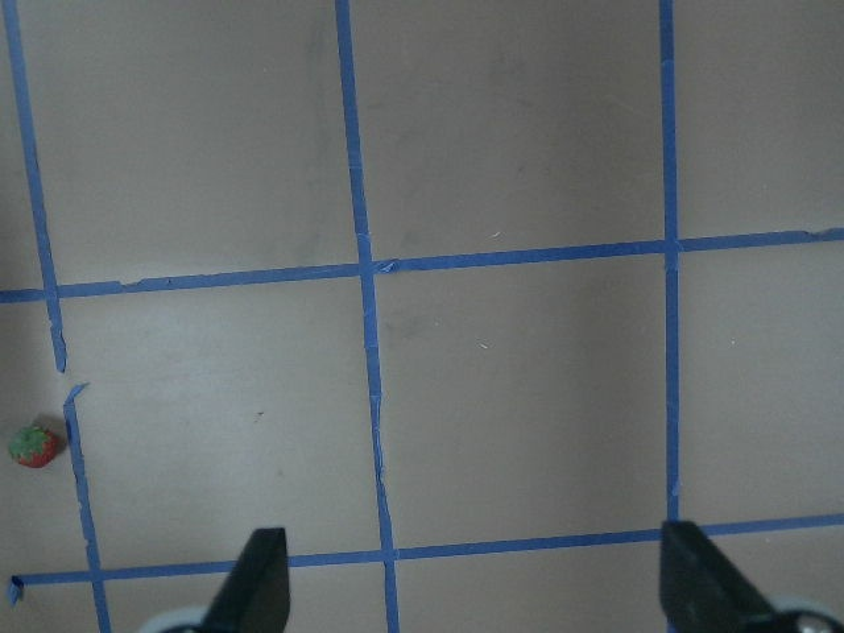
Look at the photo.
The gripper must shift which way to line up with the small red strawberry at 33,447, left or right? left
How far is the small red strawberry at 33,447 beyond where the jaws currently end, along the gripper axis? 29.1 centimeters
